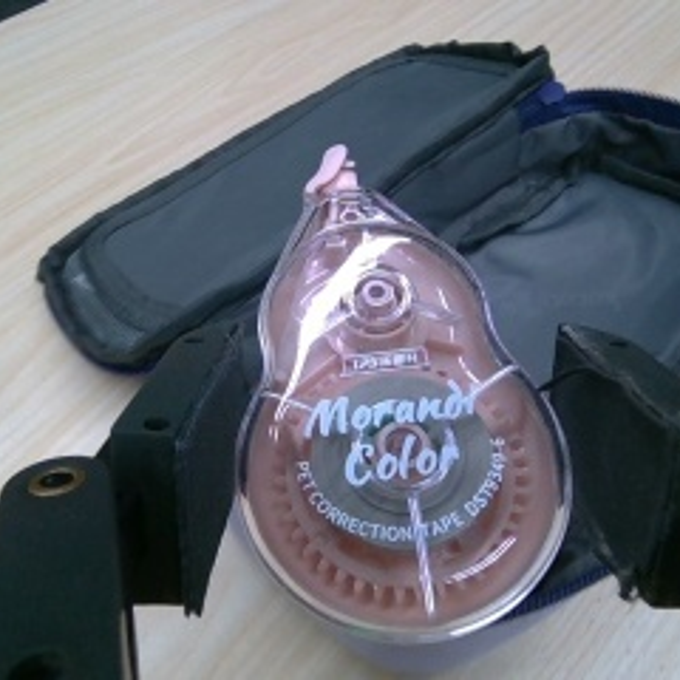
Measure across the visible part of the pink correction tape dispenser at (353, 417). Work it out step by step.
Physical size ≈ 4.4 cm
Edge pixels: (238, 483), (494, 338)
Size in pixels = √((494 - 238)² + (483 - 338)²) = 294 px
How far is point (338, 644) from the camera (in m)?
0.176
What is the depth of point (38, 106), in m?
0.326
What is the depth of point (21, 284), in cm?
25.6
